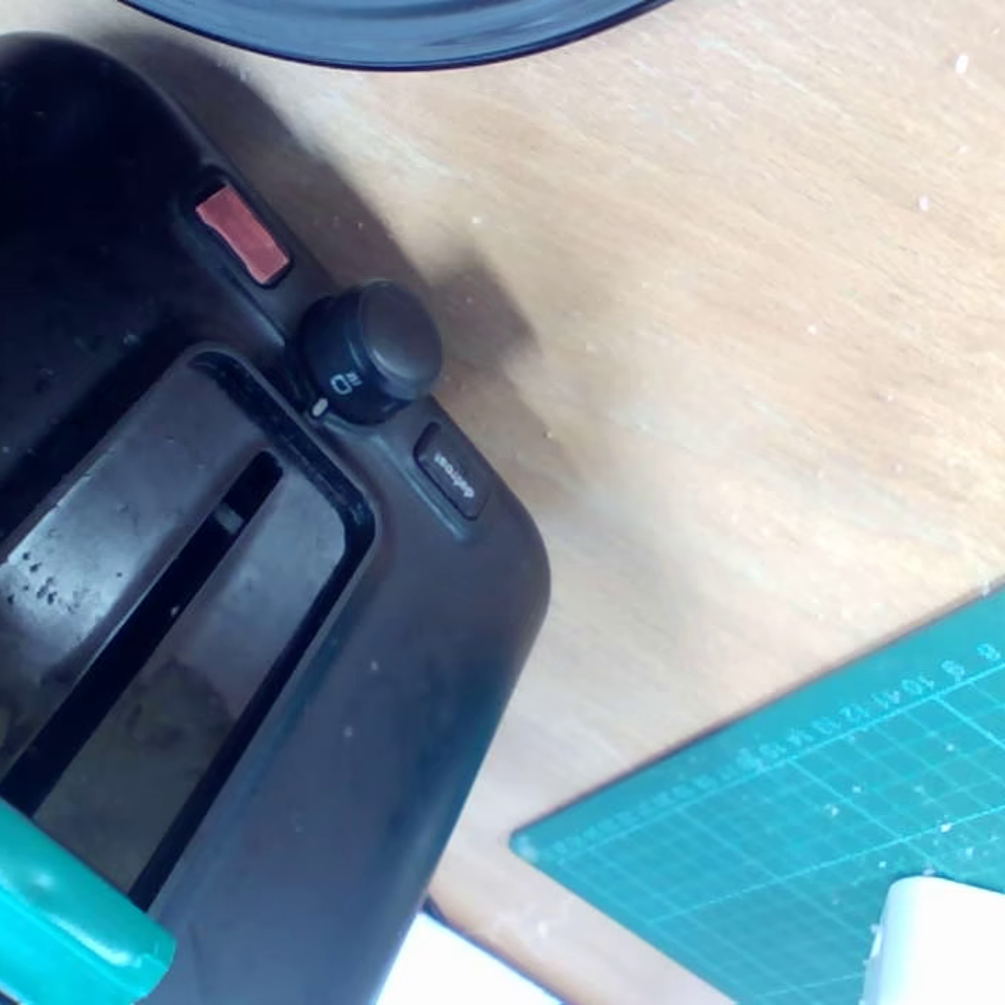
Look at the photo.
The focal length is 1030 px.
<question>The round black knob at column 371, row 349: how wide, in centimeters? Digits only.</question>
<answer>3.8</answer>
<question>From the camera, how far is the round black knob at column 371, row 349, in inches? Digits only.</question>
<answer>10.9</answer>
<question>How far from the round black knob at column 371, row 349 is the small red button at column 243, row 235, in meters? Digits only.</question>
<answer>0.047</answer>
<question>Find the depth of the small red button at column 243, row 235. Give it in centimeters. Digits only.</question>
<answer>27.9</answer>
